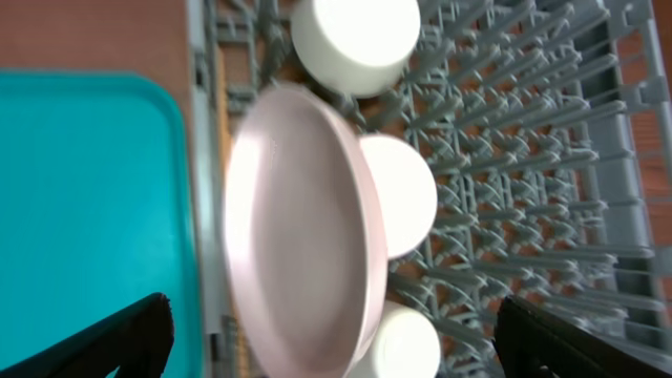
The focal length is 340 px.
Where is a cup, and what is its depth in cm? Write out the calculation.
Pixel: (355, 36)
Edges: (295, 48), (413, 48)
Apparent size = 413 - 295 = 118 px
Real size ≈ 10.2 cm
Distance = focal length · real size / apparent size = 340 · 10.2 / 118 = 29.4 cm
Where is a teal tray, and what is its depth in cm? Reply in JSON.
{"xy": [97, 232], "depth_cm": 28.6}
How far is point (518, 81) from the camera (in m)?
0.413
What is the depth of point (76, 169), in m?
0.287
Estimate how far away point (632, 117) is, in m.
0.392
